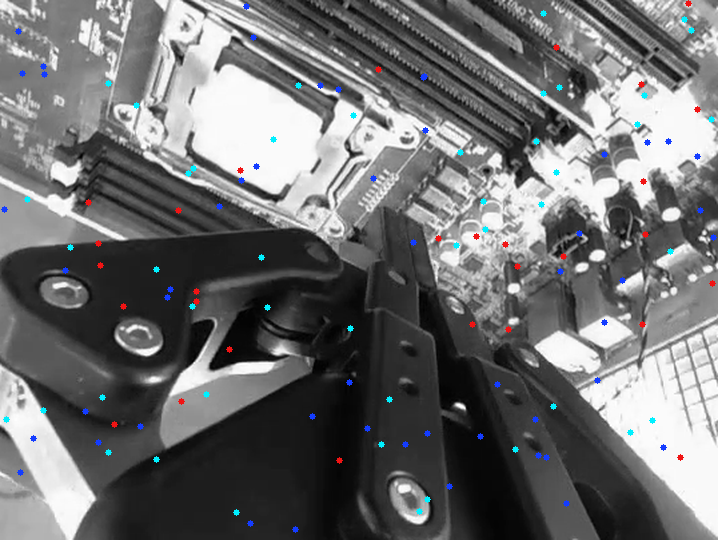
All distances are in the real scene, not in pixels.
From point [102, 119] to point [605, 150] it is 18.8 centimeters.
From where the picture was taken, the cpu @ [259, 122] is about 18.7 centimeters away.
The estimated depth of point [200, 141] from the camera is 19.8 centimeters.
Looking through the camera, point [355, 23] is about 16.2 centimeters away.
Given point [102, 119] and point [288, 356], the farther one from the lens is point [102, 119].
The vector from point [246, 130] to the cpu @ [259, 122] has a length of 0.7 centimeters.
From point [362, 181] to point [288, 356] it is 11.1 centimeters.
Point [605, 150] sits 18.1 centimeters from the camera.
